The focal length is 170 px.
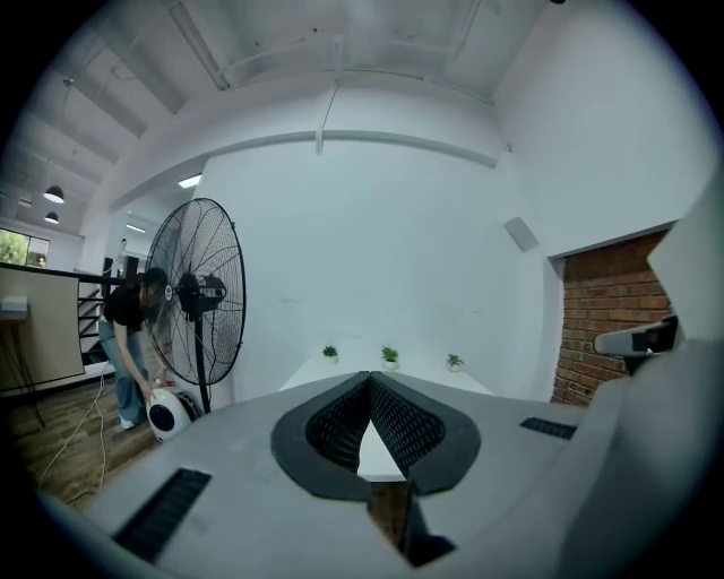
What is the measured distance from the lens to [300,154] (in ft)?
2.899

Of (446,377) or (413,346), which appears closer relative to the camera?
(446,377)

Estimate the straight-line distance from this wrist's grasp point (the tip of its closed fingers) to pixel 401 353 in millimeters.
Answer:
758

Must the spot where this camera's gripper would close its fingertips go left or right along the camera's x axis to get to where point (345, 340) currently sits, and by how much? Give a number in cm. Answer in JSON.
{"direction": "left", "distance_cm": 10.4}

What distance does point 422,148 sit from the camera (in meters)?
0.898

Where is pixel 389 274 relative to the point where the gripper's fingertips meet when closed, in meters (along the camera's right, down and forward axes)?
(0.111, -0.131, 0.722)

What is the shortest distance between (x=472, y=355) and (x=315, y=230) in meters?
1.073

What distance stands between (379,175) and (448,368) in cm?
110.6

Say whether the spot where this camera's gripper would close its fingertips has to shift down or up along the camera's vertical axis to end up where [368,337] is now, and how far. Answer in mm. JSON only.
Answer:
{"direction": "down", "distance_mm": 177}

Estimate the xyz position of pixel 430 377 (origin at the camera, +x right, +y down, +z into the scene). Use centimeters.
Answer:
(28.8, 38.7, 68.3)

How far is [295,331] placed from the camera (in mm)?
803

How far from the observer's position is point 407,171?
88.1 centimetres

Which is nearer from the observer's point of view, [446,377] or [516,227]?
[446,377]

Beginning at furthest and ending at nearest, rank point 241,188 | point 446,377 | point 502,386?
point 241,188
point 502,386
point 446,377

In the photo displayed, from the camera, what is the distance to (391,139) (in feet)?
2.873

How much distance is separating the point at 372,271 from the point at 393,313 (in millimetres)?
228

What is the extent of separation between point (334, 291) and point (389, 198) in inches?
22.98

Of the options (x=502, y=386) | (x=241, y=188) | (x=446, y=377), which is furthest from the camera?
(x=241, y=188)

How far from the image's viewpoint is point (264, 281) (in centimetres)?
82.1

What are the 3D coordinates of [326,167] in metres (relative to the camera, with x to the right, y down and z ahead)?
(-0.232, -0.727, 0.876)

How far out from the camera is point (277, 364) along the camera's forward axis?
0.787 meters

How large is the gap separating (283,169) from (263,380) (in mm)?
1249

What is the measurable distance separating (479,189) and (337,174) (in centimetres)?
88.8

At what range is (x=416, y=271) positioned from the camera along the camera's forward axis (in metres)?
0.835

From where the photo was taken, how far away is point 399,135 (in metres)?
0.840

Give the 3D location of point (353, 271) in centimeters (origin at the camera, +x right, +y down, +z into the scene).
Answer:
(-5.8, -8.8, 83.0)
